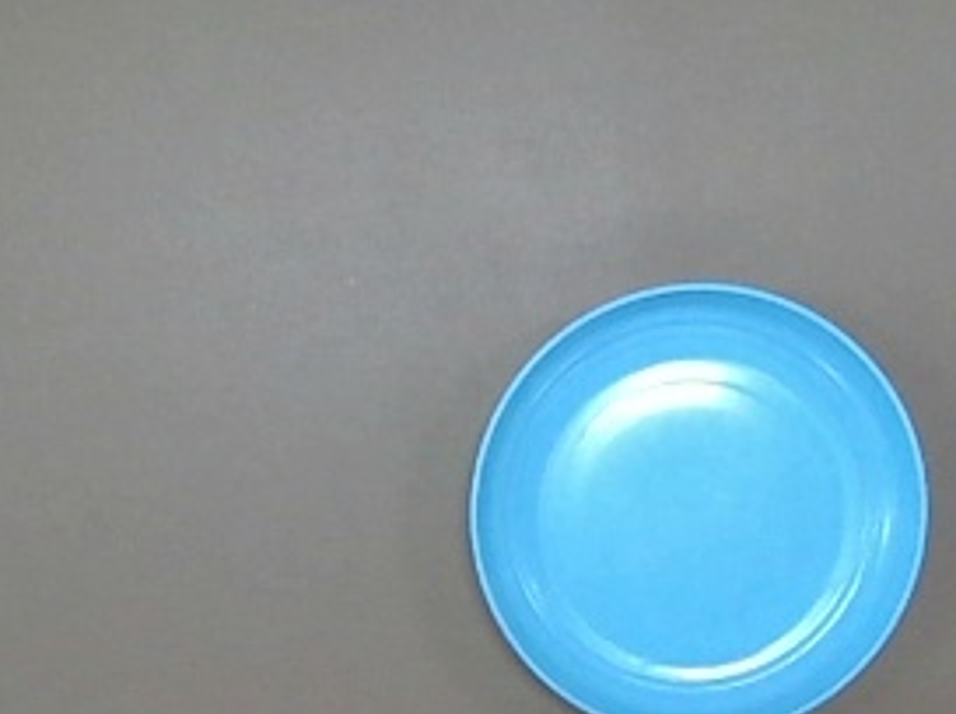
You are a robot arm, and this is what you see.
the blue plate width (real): 19.6 centimeters.
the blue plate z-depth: 60.3 centimeters.
